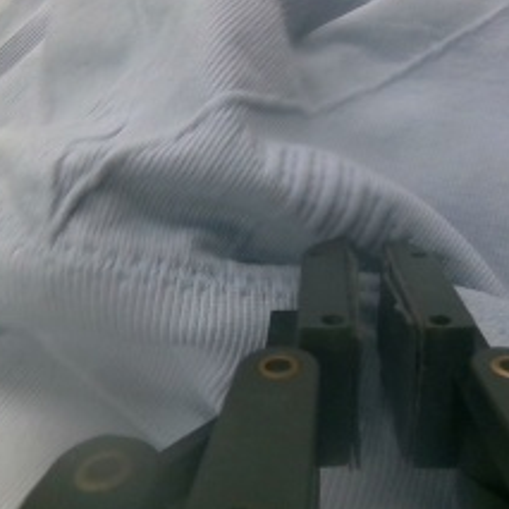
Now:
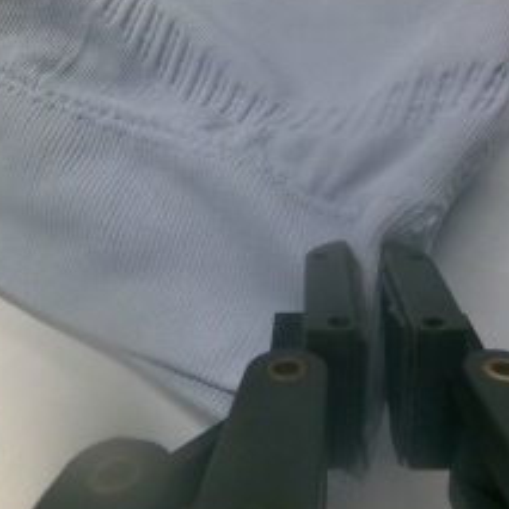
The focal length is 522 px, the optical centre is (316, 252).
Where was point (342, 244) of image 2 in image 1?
moved
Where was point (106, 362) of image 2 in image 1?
out of view
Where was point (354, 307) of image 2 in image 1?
on the gripper
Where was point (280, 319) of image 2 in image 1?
on the gripper
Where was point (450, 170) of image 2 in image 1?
out of view
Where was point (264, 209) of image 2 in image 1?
out of view
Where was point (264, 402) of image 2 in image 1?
on the gripper
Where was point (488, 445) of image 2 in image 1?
on the gripper
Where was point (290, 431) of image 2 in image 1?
on the gripper
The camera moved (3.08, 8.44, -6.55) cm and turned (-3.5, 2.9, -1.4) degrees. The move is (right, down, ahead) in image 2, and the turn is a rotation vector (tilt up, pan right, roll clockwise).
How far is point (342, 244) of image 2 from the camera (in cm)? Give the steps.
Match in image 1: it moved, so can't triangulate
Estimated depth ≈ 10.0 cm
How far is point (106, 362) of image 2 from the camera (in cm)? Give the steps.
Match in image 1: out of view, so can't triangulate
Estimated depth ≈ 12.4 cm
